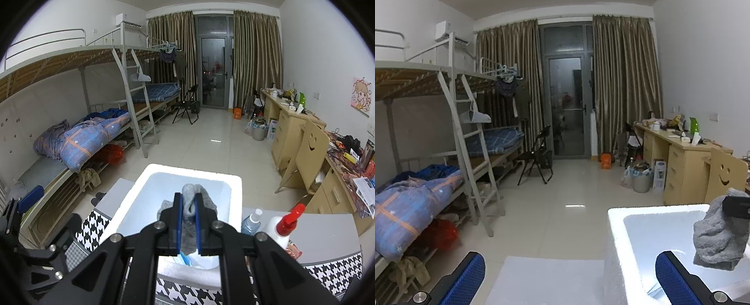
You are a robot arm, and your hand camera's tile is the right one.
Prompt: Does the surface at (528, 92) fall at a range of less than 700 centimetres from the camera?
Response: yes

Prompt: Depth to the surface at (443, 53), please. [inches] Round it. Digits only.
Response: 103

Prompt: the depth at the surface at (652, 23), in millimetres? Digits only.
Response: 3106

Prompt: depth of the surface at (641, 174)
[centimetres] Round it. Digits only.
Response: 230

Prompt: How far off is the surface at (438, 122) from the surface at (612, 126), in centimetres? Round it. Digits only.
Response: 279

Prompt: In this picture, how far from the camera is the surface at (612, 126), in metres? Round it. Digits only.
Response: 3.53

